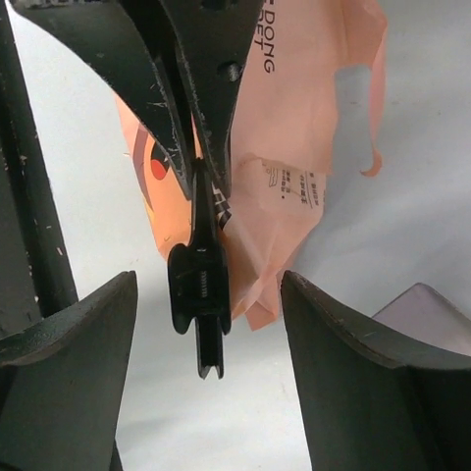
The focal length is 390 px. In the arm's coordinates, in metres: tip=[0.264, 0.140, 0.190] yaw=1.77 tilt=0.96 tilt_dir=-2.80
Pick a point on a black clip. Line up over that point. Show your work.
Black clip: pixel (199, 294)
Going straight down, the gripper lands at: (211, 280)
Gap right in the picture: about -0.005 m
Gap up in the picture: about -0.006 m
Picture right, in the arm's axes = (cos(yaw), sin(yaw)) = (cos(1.77), sin(1.77)) = (-0.198, 0.980)
Picture up, in the arm's axes = (-sin(yaw), cos(yaw)) = (-0.980, -0.198)
Move = gap right * picture right + gap up * picture up = -0.005 * (-0.198, 0.980) + (-0.006) * (-0.980, -0.198) = (0.007, -0.004) m
Target = tip + move = (0.264, 0.140) + (0.007, -0.004) = (0.271, 0.136) m
Distance to move = sqrt(0.007^2 + (-0.004)^2) = 0.008 m
Lined up to begin with (within 0.02 m)? 0.008 < 0.02, so yes
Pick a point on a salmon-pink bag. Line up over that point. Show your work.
Salmon-pink bag: pixel (300, 136)
Going straight down, the gripper lands at: (211, 280)
Gap right in the picture: about 0.039 m
Gap up in the picture: about 0.081 m
Picture right, in the arm's axes = (cos(yaw), sin(yaw)) = (cos(1.77), sin(1.77)) = (-0.198, 0.980)
Picture up, in the arm's axes = (-sin(yaw), cos(yaw)) = (-0.980, -0.198)
Move = gap right * picture right + gap up * picture up = 0.039 * (-0.198, 0.980) + 0.081 * (-0.980, -0.198) = (-0.087, 0.022) m
Target = tip + move = (0.264, 0.140) + (-0.087, 0.022) = (0.177, 0.162) m
Distance to move = sqrt((-0.087)^2 + 0.022^2) = 0.090 m
Lined up to begin with (within 0.02 m)? 0.090 >= 0.02, so no
